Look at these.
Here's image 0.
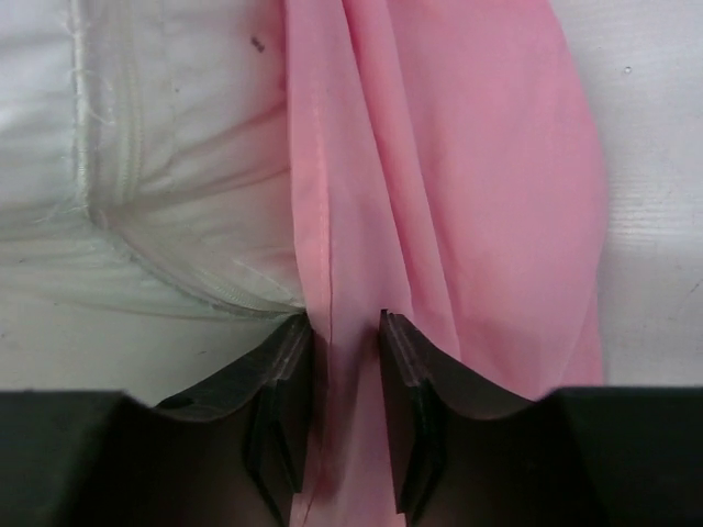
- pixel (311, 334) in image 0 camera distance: 12.3 cm.
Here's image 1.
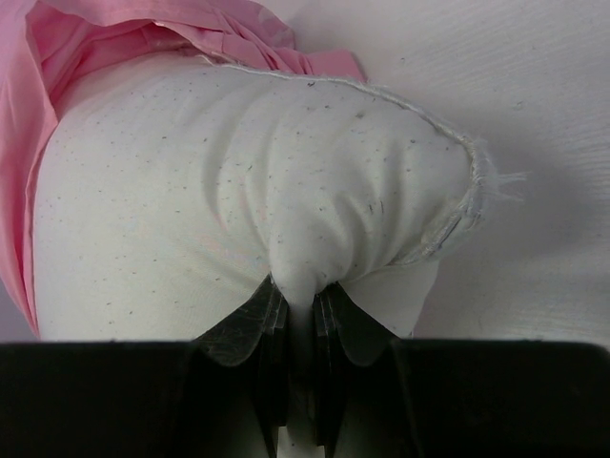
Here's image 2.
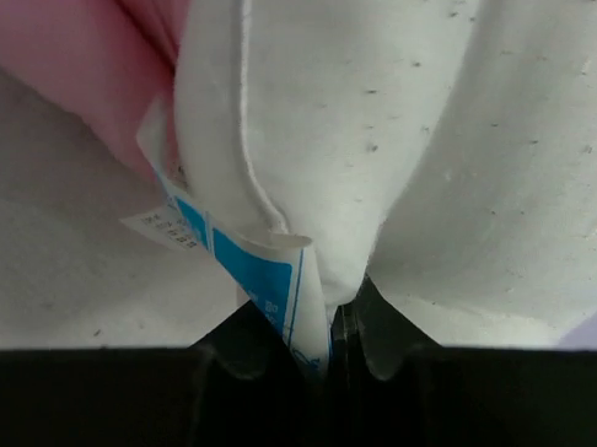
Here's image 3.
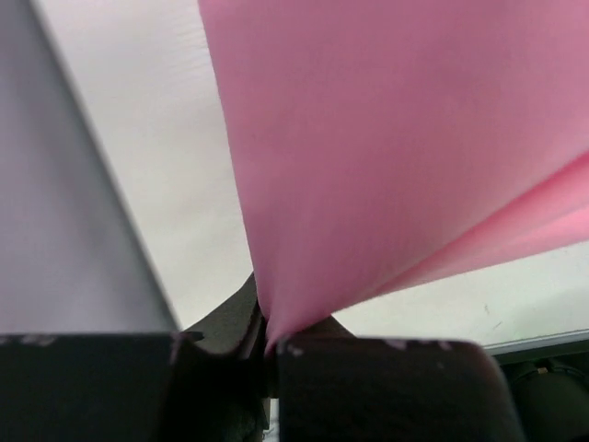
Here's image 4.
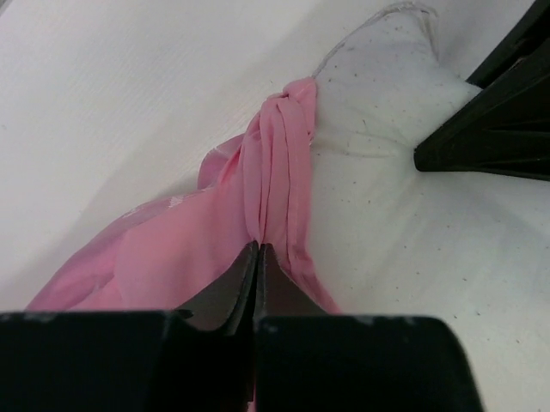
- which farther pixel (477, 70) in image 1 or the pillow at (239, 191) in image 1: Pixel (477, 70) in image 1.
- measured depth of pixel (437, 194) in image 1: 12.9 cm.
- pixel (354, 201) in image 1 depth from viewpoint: 12.3 cm.
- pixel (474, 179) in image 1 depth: 13.3 cm.
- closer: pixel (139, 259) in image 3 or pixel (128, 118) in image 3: Pixel (128, 118) in image 3.
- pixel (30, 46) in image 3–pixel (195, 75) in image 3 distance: 9.7 cm.
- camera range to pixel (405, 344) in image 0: 10.4 cm.
